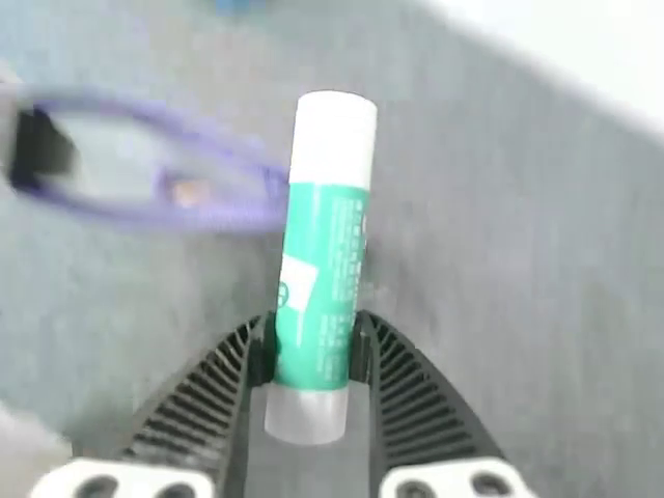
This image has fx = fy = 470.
Camera-to-glue stick @ column 323, row 238 range (centimeters)?

11.8 centimeters

Next: the spot at pixel column 587, row 149 or the spot at pixel column 625, row 289, which is closer to the camera?

the spot at pixel column 625, row 289

From where this photo was taken, how far away is the spot at pixel column 609, row 272 (centimeters)?

36.7 centimeters

In terms of distance to the camera, which is greater: the spot at pixel column 78, row 363 or the spot at pixel column 199, row 123?

the spot at pixel column 199, row 123

So how far is the glue stick @ column 323, row 238 from the spot at pixel column 625, row 289 (centimeters)?

32.9 centimeters

For this image, determine the depth of the spot at pixel column 200, row 254. Report lengths in centimeters.

36.7 centimeters

How far is the spot at pixel column 521, row 188 from where the picture was taken (centimeters)?

40.5 centimeters

For the log: distance between the spot at pixel column 521, row 188 and the spot at pixel column 609, row 272 (centimeters)?

9.7 centimeters

